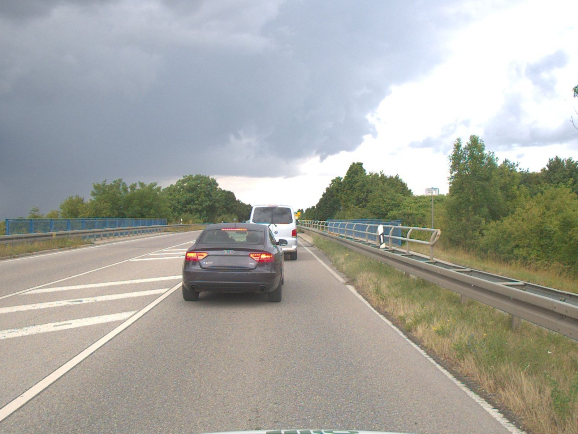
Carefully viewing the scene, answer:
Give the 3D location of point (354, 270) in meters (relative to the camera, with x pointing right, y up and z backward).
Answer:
(1.68, -1.29, -14.94)

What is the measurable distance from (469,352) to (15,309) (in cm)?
721

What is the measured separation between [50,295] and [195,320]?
395cm

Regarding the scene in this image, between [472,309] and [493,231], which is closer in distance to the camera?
[472,309]

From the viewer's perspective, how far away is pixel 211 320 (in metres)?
8.82

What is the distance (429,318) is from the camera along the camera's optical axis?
7.92 metres

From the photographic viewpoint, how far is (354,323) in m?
8.60

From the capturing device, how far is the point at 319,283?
46.0 ft

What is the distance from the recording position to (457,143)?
2566 cm

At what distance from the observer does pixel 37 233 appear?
78.7 feet

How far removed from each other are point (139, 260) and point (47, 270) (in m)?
4.22

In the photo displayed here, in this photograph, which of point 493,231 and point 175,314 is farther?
point 493,231

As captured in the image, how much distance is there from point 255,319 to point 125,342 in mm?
2306

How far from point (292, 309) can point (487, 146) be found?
728 inches

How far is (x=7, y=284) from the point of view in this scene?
13013mm

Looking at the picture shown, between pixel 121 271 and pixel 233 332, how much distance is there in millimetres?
9546

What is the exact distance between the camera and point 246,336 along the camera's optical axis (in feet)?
24.9

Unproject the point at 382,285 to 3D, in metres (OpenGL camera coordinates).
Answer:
(1.83, -1.29, -11.45)

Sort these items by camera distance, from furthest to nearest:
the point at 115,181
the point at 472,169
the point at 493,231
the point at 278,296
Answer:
the point at 115,181, the point at 472,169, the point at 493,231, the point at 278,296

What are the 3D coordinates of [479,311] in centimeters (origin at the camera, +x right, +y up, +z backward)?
(253, -120, -780)

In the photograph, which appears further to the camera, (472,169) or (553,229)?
(472,169)

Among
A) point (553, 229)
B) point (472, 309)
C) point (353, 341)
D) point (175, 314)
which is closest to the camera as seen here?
point (353, 341)

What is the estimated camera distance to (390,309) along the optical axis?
9.58m
